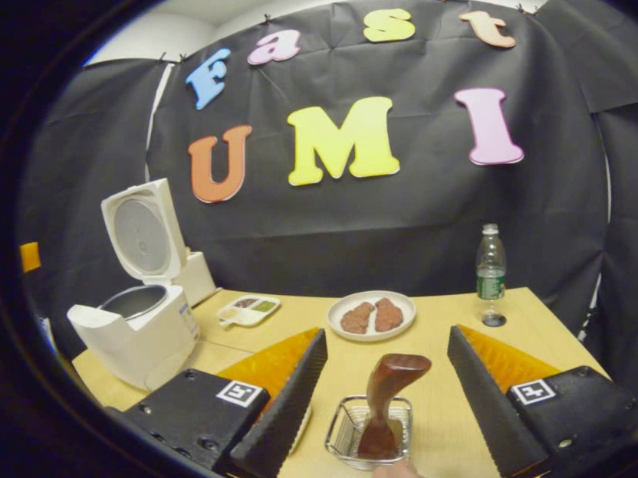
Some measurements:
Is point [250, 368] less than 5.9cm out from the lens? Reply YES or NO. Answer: NO.
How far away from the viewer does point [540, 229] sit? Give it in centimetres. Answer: 53cm from the camera.
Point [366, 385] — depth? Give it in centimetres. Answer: The depth is 33cm.
